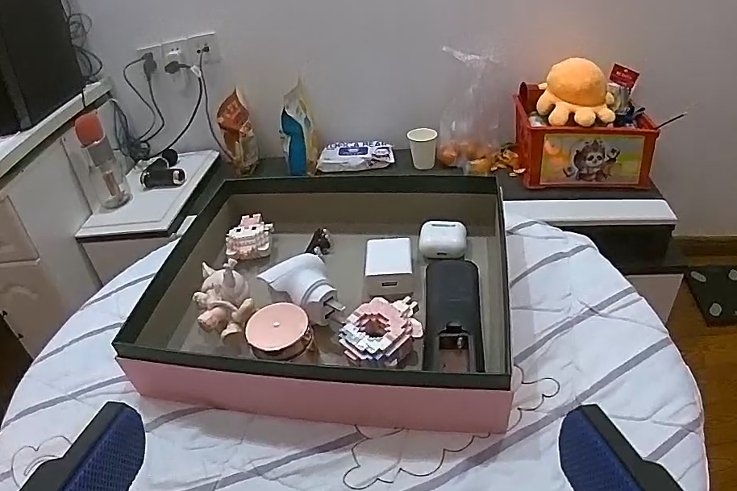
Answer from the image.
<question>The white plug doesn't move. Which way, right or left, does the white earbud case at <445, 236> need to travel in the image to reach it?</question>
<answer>Left</answer>
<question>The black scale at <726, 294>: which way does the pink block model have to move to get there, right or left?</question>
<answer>Right</answer>
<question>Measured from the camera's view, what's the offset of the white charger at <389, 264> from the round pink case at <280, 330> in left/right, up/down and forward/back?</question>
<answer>3 in right, 2 in up, 3 in forward</answer>
